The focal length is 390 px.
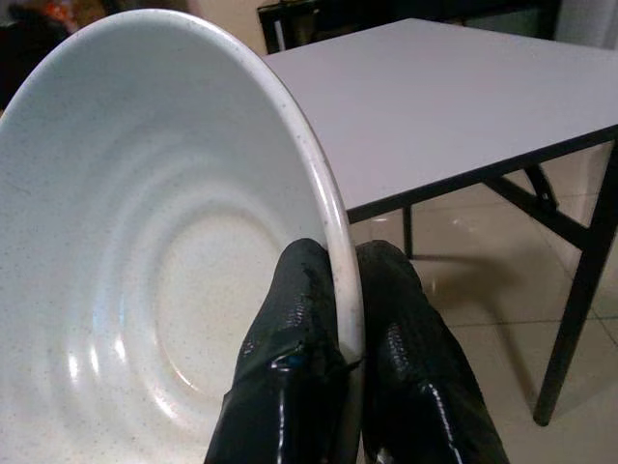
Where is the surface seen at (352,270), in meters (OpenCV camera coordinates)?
(0.007, 0.007, 0.067)

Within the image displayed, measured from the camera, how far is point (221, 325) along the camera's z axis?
0.131 m

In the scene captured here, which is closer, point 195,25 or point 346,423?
point 346,423

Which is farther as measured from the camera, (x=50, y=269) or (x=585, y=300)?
(x=585, y=300)

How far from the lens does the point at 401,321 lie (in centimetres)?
6.3

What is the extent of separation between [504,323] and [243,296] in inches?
41.06

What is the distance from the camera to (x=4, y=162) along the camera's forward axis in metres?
0.136

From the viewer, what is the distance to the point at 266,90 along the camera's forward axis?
7.7cm

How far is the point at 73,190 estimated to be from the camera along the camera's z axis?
14.8 cm

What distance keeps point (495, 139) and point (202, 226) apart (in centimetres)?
33.1

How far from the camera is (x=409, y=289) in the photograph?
6.9 cm

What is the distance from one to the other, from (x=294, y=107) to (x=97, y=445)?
137 mm

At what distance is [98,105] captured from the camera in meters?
0.131

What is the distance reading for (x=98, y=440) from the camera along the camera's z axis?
0.138 meters

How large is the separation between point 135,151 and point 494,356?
3.252ft

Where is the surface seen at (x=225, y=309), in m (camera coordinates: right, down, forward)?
(-0.028, 0.027, 0.129)

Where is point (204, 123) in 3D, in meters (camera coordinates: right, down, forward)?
(-0.032, -0.032, 0.119)

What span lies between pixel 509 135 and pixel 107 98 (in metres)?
0.360

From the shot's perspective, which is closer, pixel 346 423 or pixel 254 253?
pixel 346 423

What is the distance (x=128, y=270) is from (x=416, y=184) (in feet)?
0.839

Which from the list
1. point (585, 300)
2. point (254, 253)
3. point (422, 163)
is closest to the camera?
point (254, 253)

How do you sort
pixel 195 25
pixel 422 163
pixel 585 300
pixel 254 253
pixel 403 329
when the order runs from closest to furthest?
pixel 403 329 → pixel 195 25 → pixel 254 253 → pixel 422 163 → pixel 585 300

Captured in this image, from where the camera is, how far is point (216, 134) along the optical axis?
119mm
